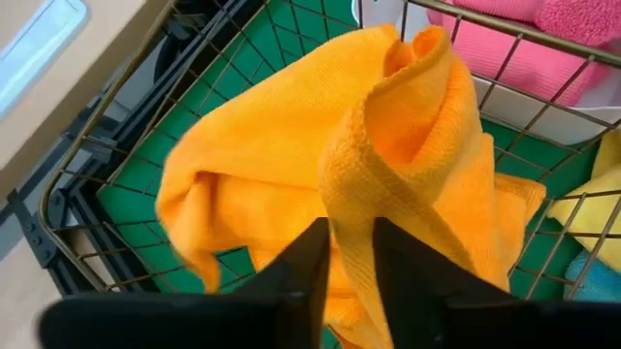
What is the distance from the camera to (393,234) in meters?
0.09

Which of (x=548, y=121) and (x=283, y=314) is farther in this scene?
(x=548, y=121)

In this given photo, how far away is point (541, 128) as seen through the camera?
216 mm

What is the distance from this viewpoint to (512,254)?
0.18 meters

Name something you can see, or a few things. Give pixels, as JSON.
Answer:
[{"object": "orange towel", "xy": [389, 145]}, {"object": "dark wire-grid basket", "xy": [87, 154]}]

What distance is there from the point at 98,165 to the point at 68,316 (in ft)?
1.17

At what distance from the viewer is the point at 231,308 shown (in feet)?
0.12

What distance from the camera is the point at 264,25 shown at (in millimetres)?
340

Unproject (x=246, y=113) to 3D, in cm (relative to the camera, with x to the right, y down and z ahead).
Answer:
(-3.2, -3.1, 15.0)

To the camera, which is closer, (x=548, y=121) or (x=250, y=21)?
(x=548, y=121)

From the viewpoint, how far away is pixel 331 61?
0.14 metres

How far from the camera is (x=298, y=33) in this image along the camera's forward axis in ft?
1.04

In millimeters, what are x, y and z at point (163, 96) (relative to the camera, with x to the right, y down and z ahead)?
(-164, -89, 341)

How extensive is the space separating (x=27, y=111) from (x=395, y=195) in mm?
493

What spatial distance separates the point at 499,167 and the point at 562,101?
0.06 metres

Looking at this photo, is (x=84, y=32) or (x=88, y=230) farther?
(x=84, y=32)

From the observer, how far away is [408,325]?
71mm

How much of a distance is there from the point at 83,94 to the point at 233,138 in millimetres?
355
